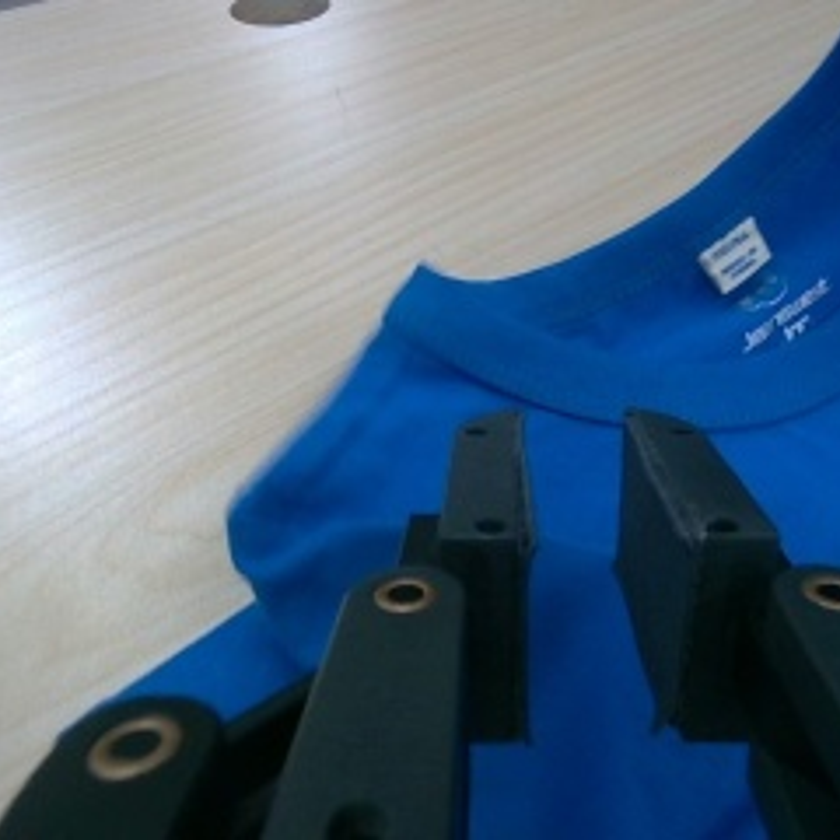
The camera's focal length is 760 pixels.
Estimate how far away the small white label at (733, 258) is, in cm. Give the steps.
Real size ≈ 1.5 cm
Edges: (712, 275), (762, 237)
Size in pixels = √((762 − 712)² + (275 − 237)²) = 63 px
Distance = focal length × real size / size in pixels = 760 × 1.5 / 63 = 18.1 cm
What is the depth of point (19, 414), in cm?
19.7
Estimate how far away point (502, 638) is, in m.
0.077
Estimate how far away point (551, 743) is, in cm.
11.4
